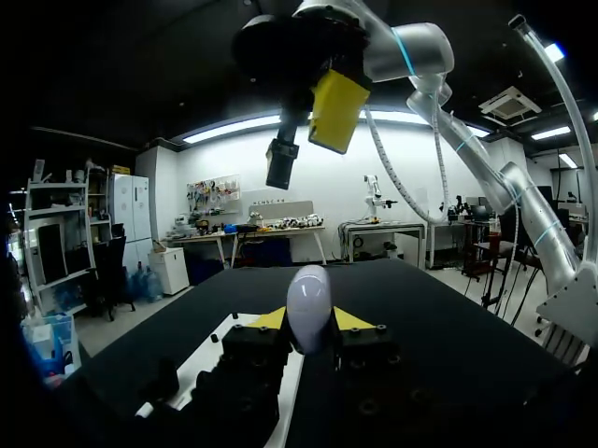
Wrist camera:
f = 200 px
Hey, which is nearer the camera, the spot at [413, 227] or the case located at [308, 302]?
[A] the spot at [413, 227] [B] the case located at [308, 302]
[B] the case located at [308, 302]
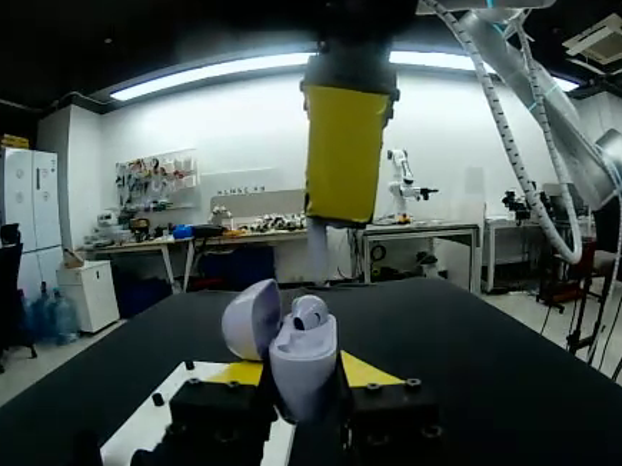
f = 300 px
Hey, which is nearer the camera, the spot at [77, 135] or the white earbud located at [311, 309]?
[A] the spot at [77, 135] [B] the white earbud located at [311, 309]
[B] the white earbud located at [311, 309]
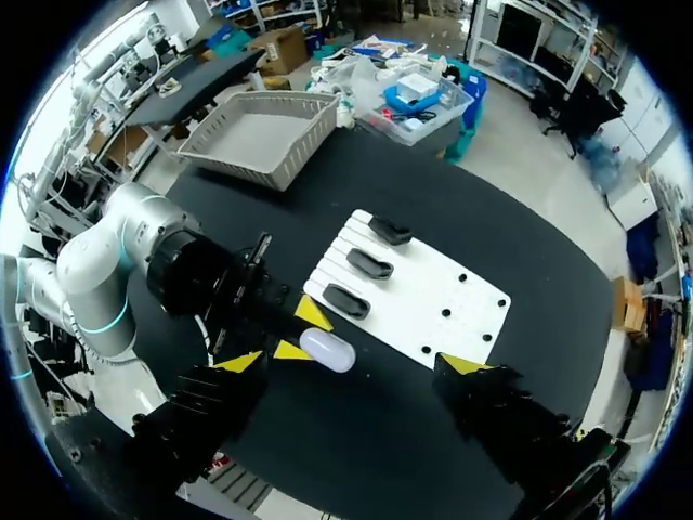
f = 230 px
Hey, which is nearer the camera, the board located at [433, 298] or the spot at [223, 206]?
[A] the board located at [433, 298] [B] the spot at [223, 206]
[A] the board located at [433, 298]
